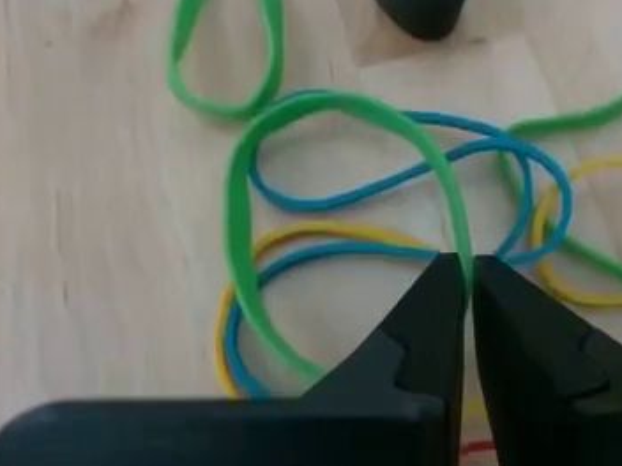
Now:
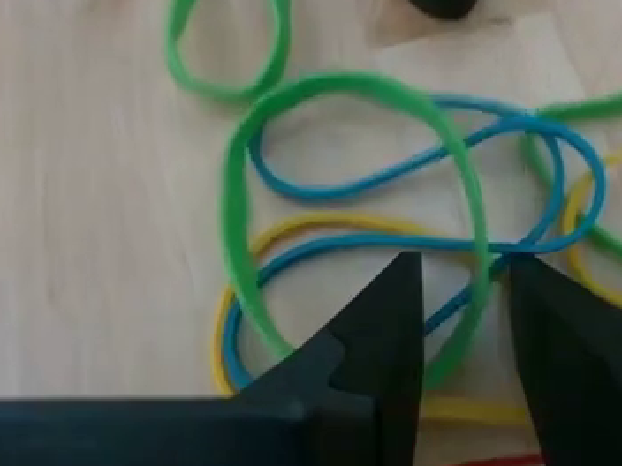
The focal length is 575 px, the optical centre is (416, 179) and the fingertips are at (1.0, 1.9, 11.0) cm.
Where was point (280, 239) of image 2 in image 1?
[273, 246]
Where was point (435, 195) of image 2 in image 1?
[417, 207]
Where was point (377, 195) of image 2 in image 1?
[364, 206]
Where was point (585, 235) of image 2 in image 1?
[556, 243]
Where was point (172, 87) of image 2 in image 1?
[174, 105]
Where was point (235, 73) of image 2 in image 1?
[232, 92]
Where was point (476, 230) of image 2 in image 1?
[458, 240]
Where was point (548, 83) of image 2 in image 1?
[522, 100]
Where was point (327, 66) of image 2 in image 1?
[318, 85]
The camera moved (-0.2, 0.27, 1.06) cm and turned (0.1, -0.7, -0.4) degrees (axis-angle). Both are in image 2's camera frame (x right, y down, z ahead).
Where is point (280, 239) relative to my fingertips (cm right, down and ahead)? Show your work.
Match in image 1: (273, 246)
Lens distortion: small
With the camera's turn undone = (273, 246) rotated by (-0.1, 0.7, 0.4) degrees = (280, 246)
Parallax in y = 246 - 239 = 7 px, too small to triangulate
Estimated depth: about 11.3 cm
Right of the camera = (x - centre x) * depth / focal length = (280 - 416) * 11.3 / 575 = -2.7 cm
Down from the camera = (y - centre y) * depth / focal length = (239 - 179) * 11.3 / 575 = 1.2 cm
From the fingertips = (right, down, depth) - fingertips = (-2.7, 1.2, 11.3) - (1.0, 1.9, 11.0) = (-3.7, -0.7, 0.3) cm
If I closed now, would that point be between the fingertips? maybe
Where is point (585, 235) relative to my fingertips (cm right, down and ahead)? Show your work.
Match in image 1: (556, 243)
Lens distortion: small
With the camera's turn undone = (556, 243) rotated by (-0.1, 0.7, 0.4) degrees = (563, 245)
Parallax in x = 563 - 585 = -22 px
Pixels from centre = 563 - 416 = 147 px
Depth = (focal length * move right - pixels from centre * move ahead) / parallax = (575 * (-0.2) - 147 * 1.06) / (-22) = (-115 - 155.82) / (-22) = -270.82 / (-22) = 12.3 cm
Right of the camera = (x - centre x) * depth / focal length = (585 - 416) * 12.3 / 575 = 3.6 cm
Down from the camera = (y - centre y) * depth / focal length = (235 - 179) * 12.3 / 575 = 1.2 cm
From the fingertips = (right, down, depth) - fingertips = (3.6, 1.2, 12.3) - (1.0, 1.9, 11.0) = (2.6, -0.7, 1.3) cm
If I closed now, would that point be between the fingertips? no
